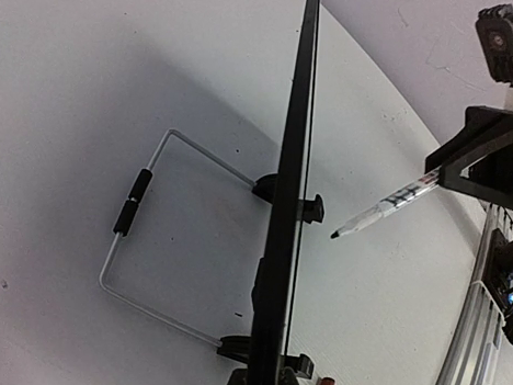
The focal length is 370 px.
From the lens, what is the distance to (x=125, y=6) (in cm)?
38.9

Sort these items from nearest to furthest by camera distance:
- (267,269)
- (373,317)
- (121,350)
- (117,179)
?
(267,269)
(121,350)
(117,179)
(373,317)

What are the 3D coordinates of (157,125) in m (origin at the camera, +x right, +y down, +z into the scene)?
(-0.090, -0.060, 0.327)

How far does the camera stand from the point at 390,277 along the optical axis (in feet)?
1.325

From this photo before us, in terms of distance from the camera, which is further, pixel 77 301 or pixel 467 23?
pixel 467 23

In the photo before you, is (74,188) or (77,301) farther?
(74,188)

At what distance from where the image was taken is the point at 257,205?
346 millimetres

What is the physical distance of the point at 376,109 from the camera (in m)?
0.606

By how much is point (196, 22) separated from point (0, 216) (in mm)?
348

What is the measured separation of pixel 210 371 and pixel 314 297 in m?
0.126

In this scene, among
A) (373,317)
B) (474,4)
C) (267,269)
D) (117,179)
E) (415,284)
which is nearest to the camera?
(267,269)

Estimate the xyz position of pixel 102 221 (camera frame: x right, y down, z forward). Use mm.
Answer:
(-111, 21, 254)

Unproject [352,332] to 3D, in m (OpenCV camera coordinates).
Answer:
(0.091, 0.134, 0.331)

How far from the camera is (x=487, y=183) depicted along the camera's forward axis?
8.64 inches

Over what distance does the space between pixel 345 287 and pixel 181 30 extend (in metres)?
0.351

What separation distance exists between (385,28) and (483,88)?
0.252 metres

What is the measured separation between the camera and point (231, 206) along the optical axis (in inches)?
12.90

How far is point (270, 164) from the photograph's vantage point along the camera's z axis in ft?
1.260

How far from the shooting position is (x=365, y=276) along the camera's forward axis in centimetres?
38.1

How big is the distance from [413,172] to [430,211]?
69mm

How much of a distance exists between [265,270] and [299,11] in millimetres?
691

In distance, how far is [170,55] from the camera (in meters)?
0.386

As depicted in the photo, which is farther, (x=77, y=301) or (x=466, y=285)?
(x=466, y=285)
